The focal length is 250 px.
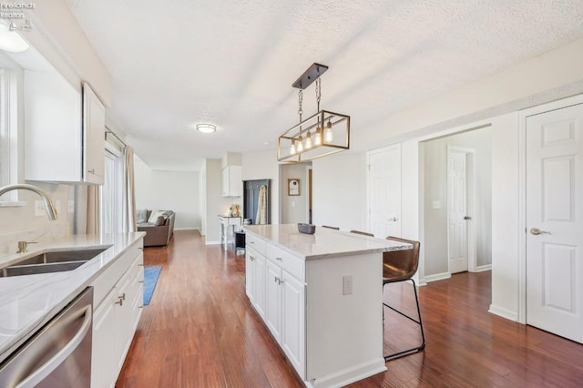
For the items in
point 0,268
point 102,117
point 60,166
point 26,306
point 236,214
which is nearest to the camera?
point 26,306

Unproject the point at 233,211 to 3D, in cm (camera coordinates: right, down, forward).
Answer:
(-160, 49, 684)

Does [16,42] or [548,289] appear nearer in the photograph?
[16,42]

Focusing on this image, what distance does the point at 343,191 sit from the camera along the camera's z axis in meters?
4.97

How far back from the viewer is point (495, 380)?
5.51 feet

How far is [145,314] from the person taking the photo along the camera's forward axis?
104 inches

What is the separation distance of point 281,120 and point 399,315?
300 centimetres

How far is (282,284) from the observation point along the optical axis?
6.27 ft

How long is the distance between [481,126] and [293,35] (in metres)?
2.45

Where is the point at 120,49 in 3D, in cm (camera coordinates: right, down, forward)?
(-138, -117, 200)

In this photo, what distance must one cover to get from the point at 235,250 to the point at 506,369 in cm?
490

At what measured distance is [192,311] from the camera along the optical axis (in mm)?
2732

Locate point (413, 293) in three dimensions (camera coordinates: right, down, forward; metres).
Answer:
(1.59, 1.31, 3.23)

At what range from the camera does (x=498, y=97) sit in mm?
2342

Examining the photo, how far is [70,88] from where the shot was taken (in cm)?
185

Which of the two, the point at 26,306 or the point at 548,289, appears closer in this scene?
the point at 26,306

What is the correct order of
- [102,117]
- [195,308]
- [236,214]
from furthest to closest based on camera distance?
[236,214] > [195,308] > [102,117]

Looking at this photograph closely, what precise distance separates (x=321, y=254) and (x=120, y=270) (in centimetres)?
134

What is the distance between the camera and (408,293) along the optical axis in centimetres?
324

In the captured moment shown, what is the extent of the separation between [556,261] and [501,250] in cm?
44

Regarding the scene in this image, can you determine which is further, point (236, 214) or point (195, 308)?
point (236, 214)

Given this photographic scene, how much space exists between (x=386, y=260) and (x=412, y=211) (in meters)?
1.48

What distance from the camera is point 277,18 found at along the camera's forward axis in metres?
1.65
